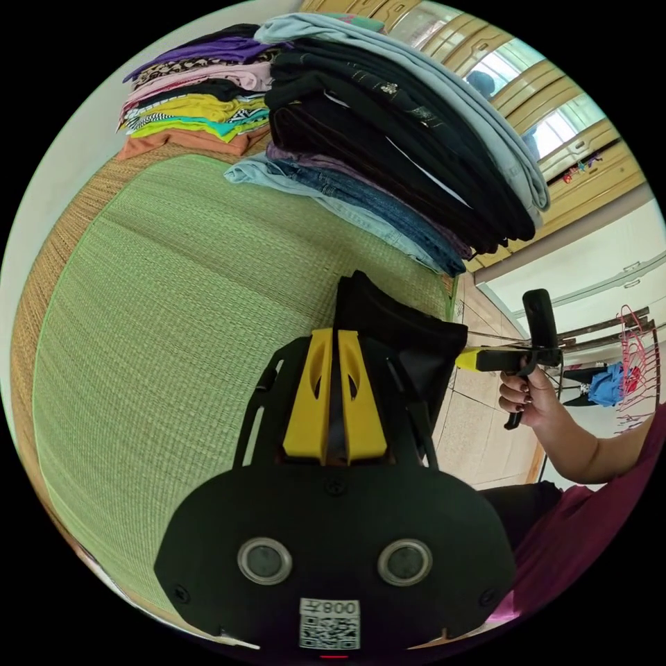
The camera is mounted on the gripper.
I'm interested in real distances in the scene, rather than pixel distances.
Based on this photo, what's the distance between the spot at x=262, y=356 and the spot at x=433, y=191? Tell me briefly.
Close to 16.5 inches.

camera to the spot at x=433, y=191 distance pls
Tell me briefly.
It's 10.4 inches away.

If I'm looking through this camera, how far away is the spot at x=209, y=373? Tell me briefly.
Close to 10.5 inches.

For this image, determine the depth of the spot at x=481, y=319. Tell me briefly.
63.7 inches or so.

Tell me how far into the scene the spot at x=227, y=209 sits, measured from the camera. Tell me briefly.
Its depth is about 12.4 inches.

